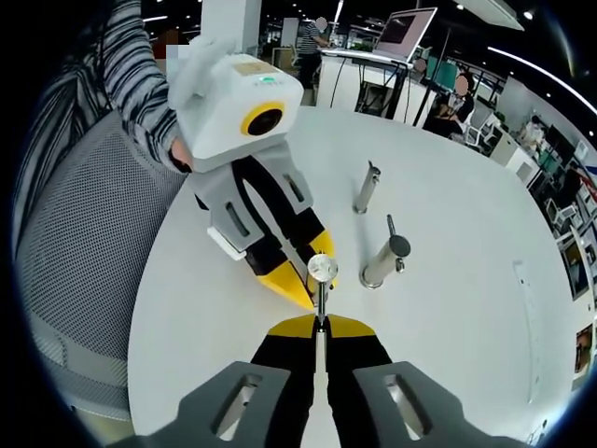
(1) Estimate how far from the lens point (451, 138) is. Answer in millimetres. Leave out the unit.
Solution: 1650
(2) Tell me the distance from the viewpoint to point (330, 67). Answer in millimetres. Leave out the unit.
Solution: 1411
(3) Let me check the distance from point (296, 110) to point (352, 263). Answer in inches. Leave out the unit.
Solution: 5.9
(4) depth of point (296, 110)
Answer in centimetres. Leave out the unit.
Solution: 10.9
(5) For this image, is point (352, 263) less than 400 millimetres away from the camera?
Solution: yes
